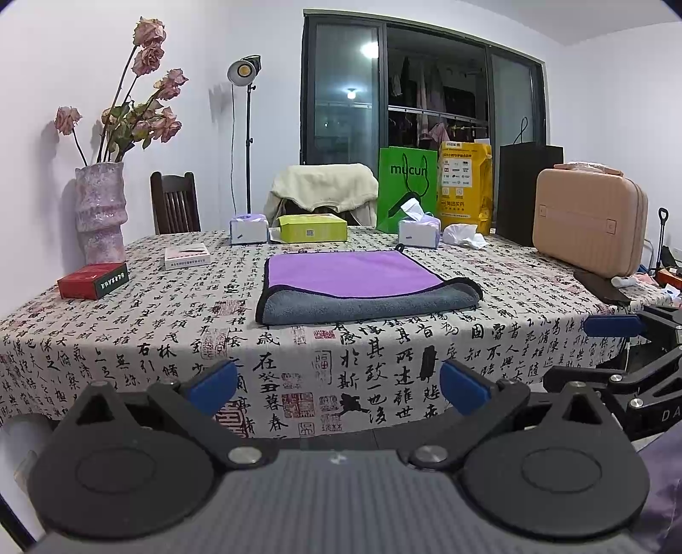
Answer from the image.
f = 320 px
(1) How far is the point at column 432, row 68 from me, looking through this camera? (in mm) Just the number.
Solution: 3044
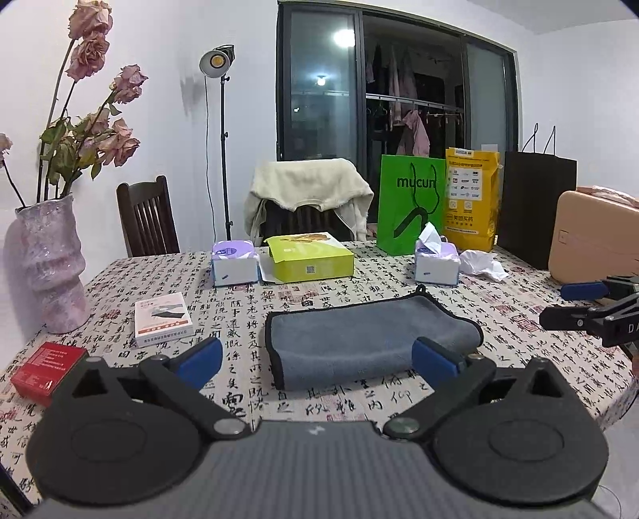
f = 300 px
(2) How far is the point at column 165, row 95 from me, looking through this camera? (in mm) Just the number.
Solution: 1194
